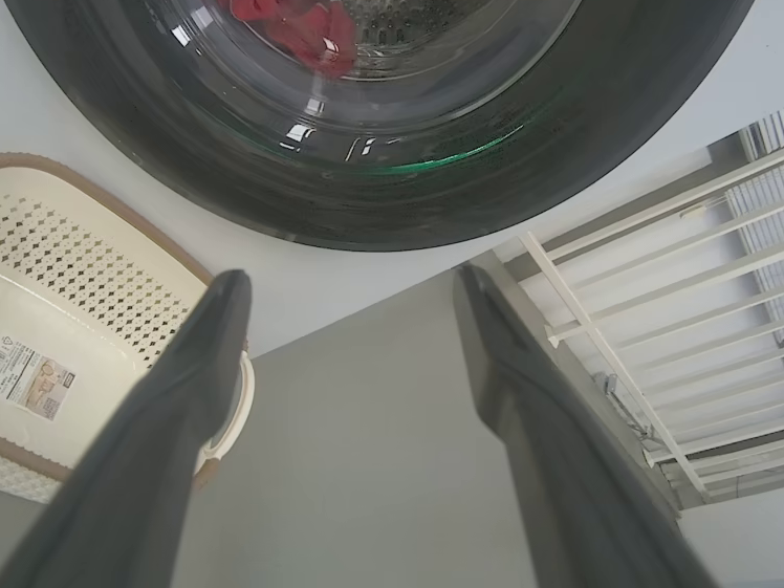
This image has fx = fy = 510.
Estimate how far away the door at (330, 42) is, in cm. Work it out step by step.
Physical span: about 46.5 cm
Opposite edges: (28, 42), (728, 42)
Span in the image = 728 - 28 = 700 px
Depth = focal length * physical span / span in the image = 510 * 46.5 / 700 = 33.9 cm
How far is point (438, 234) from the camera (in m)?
0.425
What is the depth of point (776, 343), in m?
1.792
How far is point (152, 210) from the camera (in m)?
0.488
